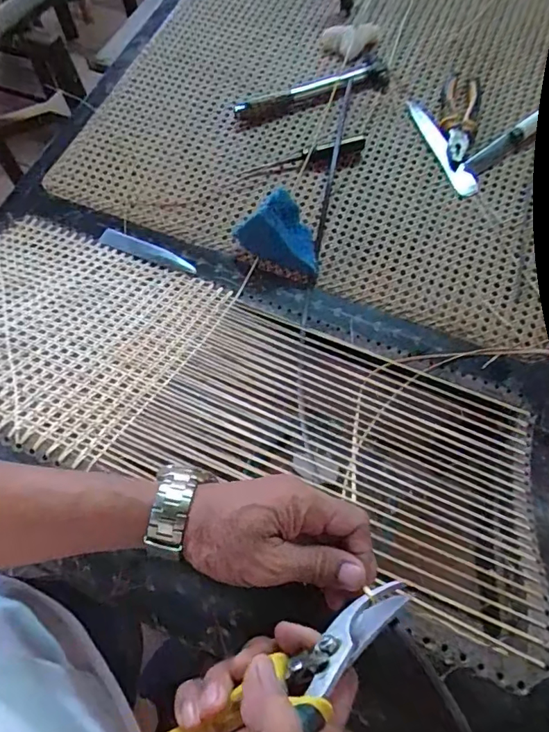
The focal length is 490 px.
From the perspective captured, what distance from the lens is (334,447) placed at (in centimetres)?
46.5

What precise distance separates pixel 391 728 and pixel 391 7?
3.114 ft

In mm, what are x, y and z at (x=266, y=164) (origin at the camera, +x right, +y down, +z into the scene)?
(-11, -278, 685)

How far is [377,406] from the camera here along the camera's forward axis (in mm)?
523

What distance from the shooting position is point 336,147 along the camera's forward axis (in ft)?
2.215

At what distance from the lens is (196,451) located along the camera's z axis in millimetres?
425

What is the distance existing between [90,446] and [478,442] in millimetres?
384

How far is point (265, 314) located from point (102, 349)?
0.632 ft

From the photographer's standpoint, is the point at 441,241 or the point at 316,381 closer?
the point at 316,381

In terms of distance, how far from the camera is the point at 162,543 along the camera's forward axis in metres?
0.309

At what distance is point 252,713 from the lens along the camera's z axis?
223mm

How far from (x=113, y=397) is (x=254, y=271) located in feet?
0.826

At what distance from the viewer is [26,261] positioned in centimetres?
61.2

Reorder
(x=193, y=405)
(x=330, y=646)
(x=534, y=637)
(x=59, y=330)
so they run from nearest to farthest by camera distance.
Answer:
1. (x=330, y=646)
2. (x=534, y=637)
3. (x=193, y=405)
4. (x=59, y=330)

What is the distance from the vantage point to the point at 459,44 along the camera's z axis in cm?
75.4

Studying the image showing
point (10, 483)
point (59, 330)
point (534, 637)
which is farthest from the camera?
point (59, 330)

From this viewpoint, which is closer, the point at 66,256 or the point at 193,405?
the point at 193,405

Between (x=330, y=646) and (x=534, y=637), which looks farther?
(x=534, y=637)

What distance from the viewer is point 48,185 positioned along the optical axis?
27.09 inches

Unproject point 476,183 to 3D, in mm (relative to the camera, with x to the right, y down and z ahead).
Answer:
(269, -242, 662)

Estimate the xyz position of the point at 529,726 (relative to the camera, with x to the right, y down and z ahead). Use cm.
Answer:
(16.6, 23.4, 32.3)

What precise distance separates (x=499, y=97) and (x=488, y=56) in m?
0.082

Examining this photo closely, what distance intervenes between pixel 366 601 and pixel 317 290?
1.269 feet
